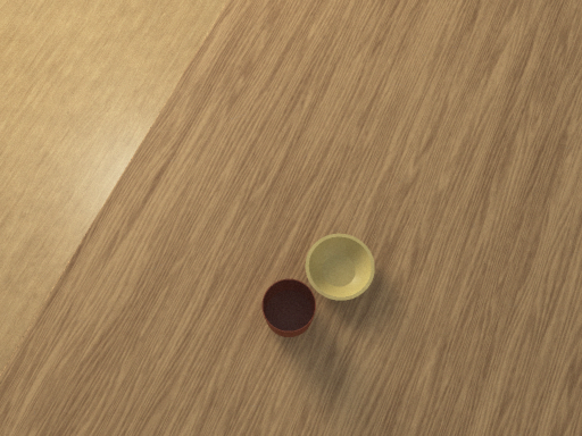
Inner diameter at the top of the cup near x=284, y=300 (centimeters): 6
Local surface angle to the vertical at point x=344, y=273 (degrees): 90
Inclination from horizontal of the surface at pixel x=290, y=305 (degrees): 0
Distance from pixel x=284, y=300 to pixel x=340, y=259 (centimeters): 8
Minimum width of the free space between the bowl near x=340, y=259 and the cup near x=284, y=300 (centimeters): 1
